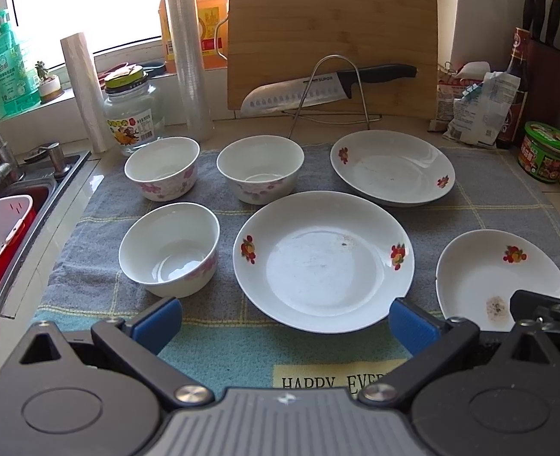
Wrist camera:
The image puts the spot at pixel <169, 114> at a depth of 23.3 in.
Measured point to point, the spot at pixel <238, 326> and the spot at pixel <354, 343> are 4.3 in apart.
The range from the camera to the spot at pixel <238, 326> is 11.5 in.
